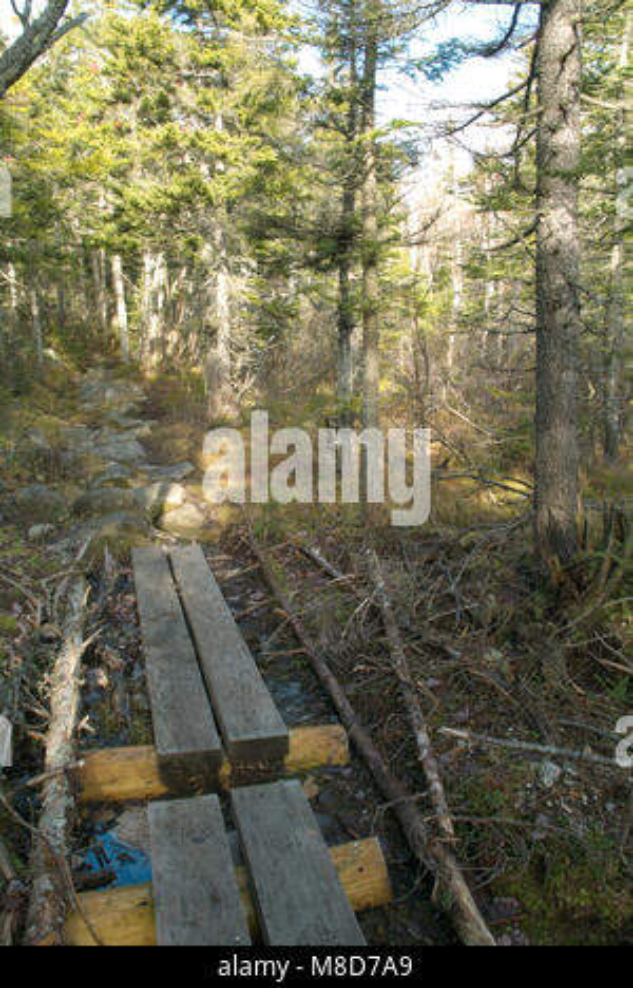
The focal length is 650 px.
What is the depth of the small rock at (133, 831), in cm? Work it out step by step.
Opposite edges: (137, 805), (137, 849)
Physical size ≈ 25.3 cm
Apparent size = 849 - 805 = 44 px
Depth = focal length · physical size / apparent size = 650 · 25.3 / 44 = 373.8 cm
